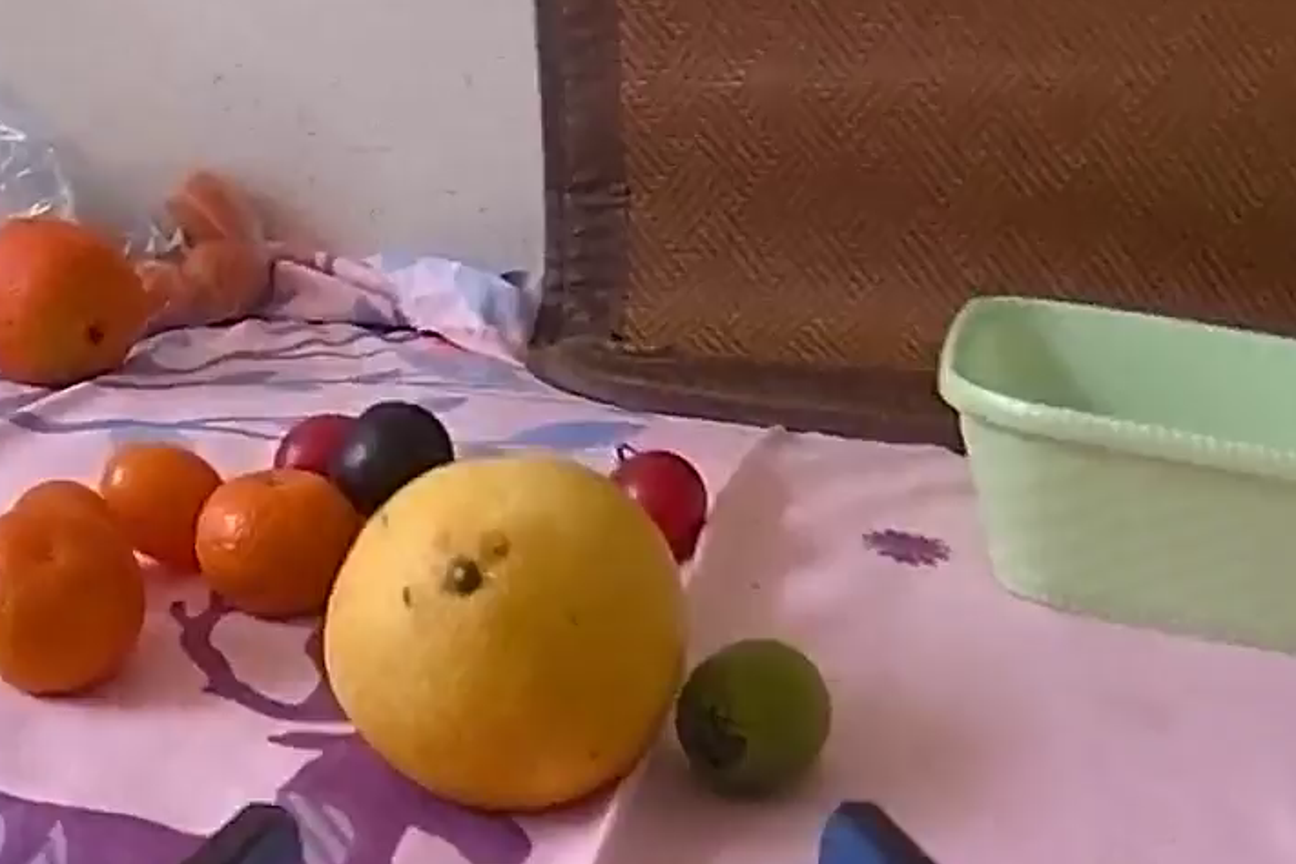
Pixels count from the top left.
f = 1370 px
Q1. Suppose a fan blew on the empty green basin at (1242, 478) from the side that faces the centre of the picture. Which way would it get pushed, left or right?
A1. Right

Q2. Relative to the empty green basin at (1242, 478), is steering to the right a move toward or away from it?
A2. Toward

